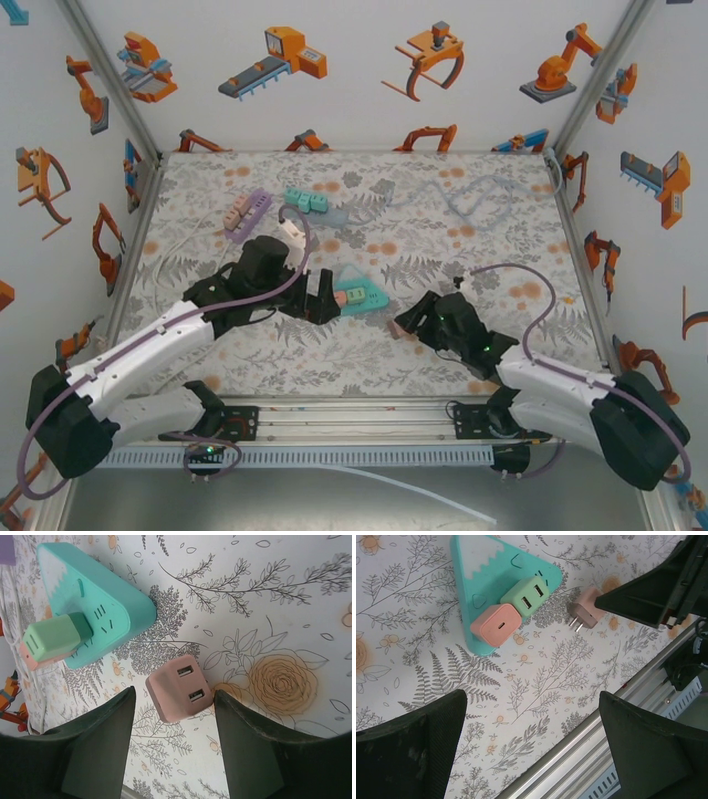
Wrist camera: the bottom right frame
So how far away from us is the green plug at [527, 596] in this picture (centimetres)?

Close to 21.0 cm.

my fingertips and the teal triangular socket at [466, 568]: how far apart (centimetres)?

Looks like 15.4 cm.

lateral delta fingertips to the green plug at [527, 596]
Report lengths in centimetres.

Maybe 0.5 cm left.

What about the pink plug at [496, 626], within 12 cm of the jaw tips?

yes

